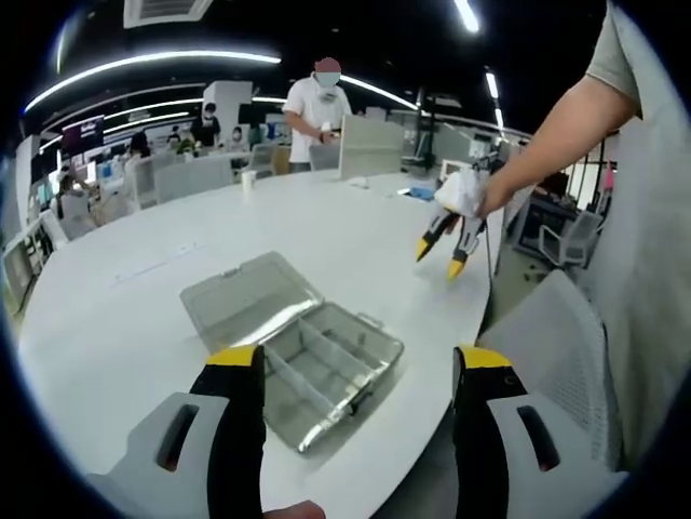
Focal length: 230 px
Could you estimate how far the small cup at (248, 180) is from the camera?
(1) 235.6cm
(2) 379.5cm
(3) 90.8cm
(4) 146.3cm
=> 3
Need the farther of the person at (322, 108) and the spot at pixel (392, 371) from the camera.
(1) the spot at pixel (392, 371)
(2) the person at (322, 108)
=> 2
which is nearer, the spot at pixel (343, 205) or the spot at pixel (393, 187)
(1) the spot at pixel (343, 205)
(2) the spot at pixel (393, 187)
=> 1
